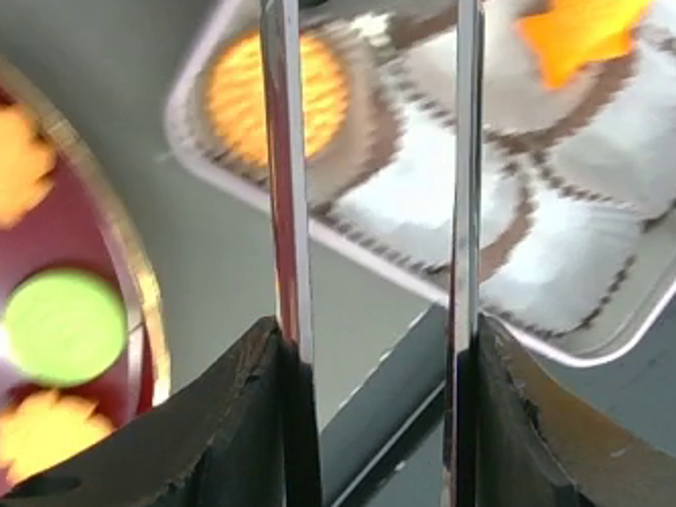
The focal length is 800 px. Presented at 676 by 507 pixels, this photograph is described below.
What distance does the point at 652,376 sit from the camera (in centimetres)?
35.5

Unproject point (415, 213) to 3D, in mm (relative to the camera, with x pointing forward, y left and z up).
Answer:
(298, -29, 15)

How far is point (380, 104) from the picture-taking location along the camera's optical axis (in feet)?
0.879

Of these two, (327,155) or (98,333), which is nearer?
(327,155)

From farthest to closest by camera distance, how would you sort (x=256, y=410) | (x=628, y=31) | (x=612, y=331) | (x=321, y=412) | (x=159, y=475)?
(x=321, y=412) → (x=612, y=331) → (x=628, y=31) → (x=256, y=410) → (x=159, y=475)

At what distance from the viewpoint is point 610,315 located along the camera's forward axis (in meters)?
0.303

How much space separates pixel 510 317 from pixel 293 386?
0.190 m

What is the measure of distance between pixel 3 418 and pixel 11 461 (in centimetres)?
1.8

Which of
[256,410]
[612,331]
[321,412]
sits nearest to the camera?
[256,410]

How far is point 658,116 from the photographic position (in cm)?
30.5

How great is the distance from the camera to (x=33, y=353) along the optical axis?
0.300m

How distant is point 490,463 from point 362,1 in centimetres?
18.7

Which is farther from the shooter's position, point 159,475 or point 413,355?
point 413,355

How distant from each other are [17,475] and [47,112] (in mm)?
140

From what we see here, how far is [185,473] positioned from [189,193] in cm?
23.0

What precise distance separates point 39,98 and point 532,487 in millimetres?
248

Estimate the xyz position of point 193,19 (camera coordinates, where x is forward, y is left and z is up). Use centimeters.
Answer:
(27.9, 5.1, 8.3)

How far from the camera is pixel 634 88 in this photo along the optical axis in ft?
0.982

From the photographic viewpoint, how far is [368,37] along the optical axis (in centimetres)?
25.8

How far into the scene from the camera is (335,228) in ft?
0.903

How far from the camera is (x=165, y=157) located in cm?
29.5

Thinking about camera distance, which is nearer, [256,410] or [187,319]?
[256,410]

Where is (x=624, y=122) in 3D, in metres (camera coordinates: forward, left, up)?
(0.307, -0.113, 0.052)
